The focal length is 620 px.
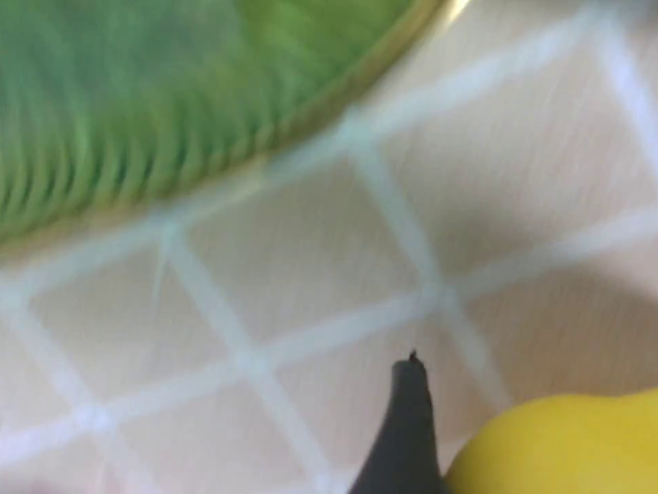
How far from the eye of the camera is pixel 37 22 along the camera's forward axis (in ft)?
0.41

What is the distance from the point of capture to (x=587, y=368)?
0.423 feet

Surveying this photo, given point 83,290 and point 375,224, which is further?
point 83,290

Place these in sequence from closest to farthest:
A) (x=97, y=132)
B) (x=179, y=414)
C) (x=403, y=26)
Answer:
(x=403, y=26), (x=97, y=132), (x=179, y=414)

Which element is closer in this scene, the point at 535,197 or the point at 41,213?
the point at 535,197

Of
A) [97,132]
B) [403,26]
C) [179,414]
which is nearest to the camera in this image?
[403,26]

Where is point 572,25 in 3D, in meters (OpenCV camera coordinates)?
(0.042, -0.038, 0.108)

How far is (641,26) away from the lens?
0.346 ft

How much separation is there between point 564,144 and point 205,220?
0.244ft

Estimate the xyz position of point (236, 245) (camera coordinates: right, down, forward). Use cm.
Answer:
(-2.0, 0.0, 13.7)

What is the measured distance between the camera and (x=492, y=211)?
122mm

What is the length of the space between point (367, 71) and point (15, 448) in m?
0.14

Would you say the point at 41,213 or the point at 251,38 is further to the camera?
the point at 41,213

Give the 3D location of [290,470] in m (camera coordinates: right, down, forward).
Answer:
(-0.010, 0.056, 0.156)

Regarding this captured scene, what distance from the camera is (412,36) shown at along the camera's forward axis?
11.4 cm

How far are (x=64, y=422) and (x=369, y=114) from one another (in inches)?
4.55

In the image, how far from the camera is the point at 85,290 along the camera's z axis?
0.490 ft

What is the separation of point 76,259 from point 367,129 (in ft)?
0.25

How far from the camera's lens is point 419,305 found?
13.2cm

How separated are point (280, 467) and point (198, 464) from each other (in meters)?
0.02

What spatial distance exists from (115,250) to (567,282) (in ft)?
0.32

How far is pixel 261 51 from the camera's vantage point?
120 millimetres

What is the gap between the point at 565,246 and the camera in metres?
0.12
